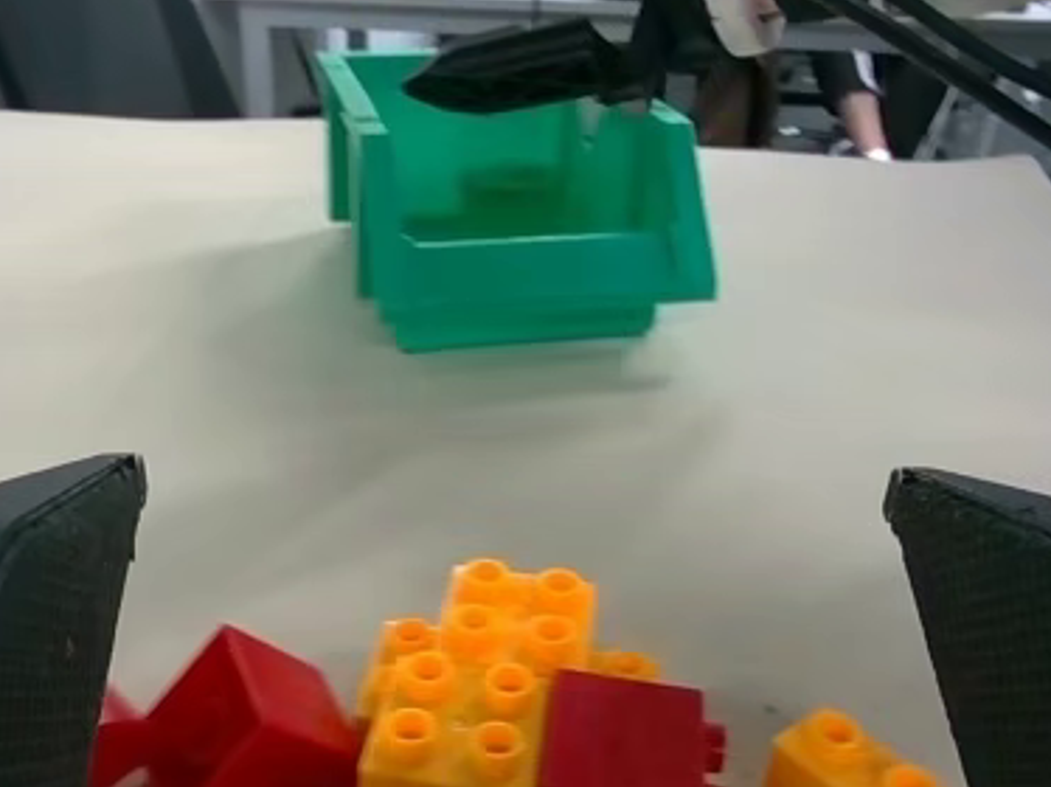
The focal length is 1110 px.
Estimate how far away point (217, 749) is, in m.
0.207
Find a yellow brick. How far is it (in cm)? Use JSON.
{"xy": [456, 729], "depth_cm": 20.8}
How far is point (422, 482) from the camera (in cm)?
33.4
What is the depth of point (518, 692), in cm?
21.1
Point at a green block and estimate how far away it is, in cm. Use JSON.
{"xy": [594, 245], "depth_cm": 39.2}
